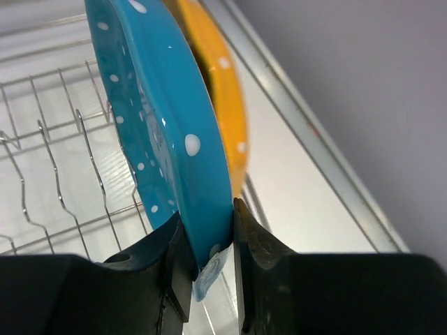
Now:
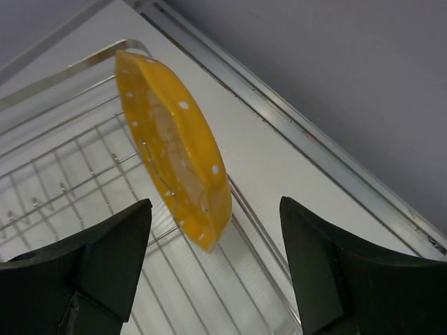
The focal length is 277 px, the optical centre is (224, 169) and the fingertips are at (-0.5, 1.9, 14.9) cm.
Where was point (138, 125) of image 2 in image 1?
[118, 80]
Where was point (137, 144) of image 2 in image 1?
[109, 103]
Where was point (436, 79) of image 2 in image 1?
out of view
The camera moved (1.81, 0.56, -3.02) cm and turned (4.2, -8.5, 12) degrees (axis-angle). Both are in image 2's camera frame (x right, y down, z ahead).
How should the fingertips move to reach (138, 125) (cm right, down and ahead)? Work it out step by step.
In image 1: (118, 80)
Lens distortion: too large to triangulate
Depth ≈ 30.6 cm
Right of the camera = (x - centre x) × depth / focal length = (138 - 224) × 30.6 / 277 = -9.5 cm
Down from the camera = (y - centre y) × depth / focal length = (125 - 169) × 30.6 / 277 = -4.9 cm
From the fingertips = (right, down, depth) - fingertips = (-9.5, -4.9, 30.6) - (-0.5, 1.9, 14.9) = (-9.0, -6.8, 15.7) cm
Between the fingers? no
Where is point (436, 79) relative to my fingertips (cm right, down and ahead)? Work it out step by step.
In image 1: out of view, so can't triangulate
Depth ≈ 23.6 cm
Right of the camera ≈ 18.3 cm
Down from the camera ≈ -7.8 cm
From the fingertips = (right, down, depth) - fingertips = (18.3, -7.8, 23.6) - (-0.5, 1.9, 14.9) = (18.8, -9.7, 8.7) cm
Between the fingers? no
